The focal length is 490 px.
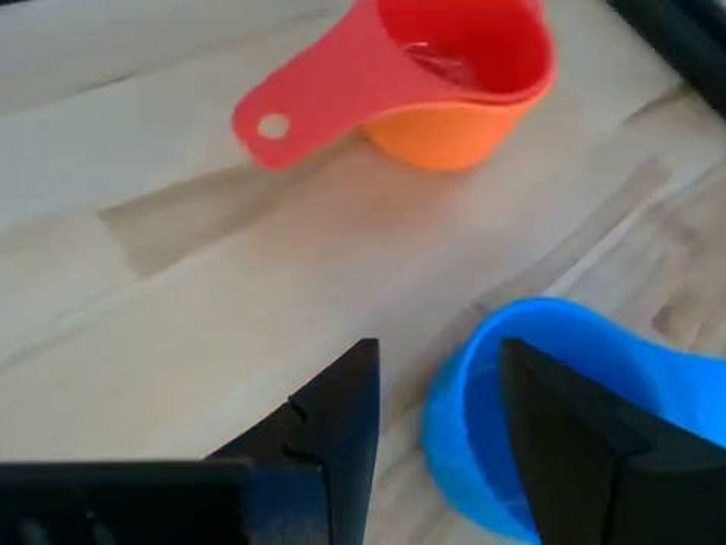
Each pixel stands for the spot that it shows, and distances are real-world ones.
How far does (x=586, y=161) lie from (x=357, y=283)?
6.16 inches

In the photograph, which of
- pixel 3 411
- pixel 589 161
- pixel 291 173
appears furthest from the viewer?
pixel 589 161

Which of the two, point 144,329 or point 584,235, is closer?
point 144,329

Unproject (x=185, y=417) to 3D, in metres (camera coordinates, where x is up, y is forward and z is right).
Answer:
(-0.046, 0.161, -0.057)

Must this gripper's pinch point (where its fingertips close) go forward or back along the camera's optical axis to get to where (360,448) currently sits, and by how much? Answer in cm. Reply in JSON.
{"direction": "back", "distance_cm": 3.1}

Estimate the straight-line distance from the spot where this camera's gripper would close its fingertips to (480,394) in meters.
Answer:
0.088

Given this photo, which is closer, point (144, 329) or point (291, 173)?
point (144, 329)

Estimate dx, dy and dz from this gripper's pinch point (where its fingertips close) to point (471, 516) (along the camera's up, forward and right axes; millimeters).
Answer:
(-62, 51, 17)

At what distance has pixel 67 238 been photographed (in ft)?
0.578

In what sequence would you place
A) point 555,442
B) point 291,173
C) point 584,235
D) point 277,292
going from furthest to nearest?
point 584,235
point 291,173
point 277,292
point 555,442

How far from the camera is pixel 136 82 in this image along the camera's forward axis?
21.1 centimetres

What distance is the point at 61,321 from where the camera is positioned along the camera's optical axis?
16.4 centimetres

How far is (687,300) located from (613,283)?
0.045 meters

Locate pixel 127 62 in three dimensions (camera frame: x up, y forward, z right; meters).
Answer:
(0.089, 0.214, -0.099)

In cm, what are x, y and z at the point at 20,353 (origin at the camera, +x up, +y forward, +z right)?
(-2.5, 15.8, -10.5)

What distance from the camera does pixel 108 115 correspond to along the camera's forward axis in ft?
0.659

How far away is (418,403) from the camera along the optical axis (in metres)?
0.182

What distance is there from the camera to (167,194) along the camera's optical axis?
192 millimetres

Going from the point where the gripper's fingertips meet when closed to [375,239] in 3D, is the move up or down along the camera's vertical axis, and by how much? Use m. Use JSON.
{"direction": "up", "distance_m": 0.033}

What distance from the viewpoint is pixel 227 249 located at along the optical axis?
0.189 m

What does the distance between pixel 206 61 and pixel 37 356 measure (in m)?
0.142

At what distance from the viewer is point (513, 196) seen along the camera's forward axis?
23.8cm

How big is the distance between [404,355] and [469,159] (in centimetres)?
9.6

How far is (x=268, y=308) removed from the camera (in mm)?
183

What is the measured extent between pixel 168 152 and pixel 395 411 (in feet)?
0.442

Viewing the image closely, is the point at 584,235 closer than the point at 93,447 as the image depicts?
No
